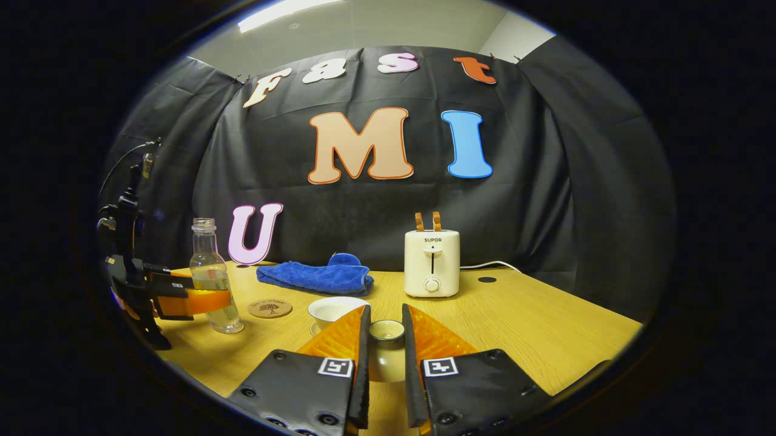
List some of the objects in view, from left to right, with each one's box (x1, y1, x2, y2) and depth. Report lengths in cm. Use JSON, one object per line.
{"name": "decorative letter", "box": [228, 203, 283, 265], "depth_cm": 67.9}
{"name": "round wooden coaster", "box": [248, 299, 292, 319], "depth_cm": 30.6}
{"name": "blue towel", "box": [256, 253, 373, 296], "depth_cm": 48.1}
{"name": "decorative letter", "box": [308, 107, 413, 184], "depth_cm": 66.3}
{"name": "white bowl", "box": [308, 296, 370, 329], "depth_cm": 24.9}
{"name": "white toaster", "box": [404, 230, 460, 297], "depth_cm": 41.5}
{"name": "decorative letter", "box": [441, 111, 493, 178], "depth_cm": 63.5}

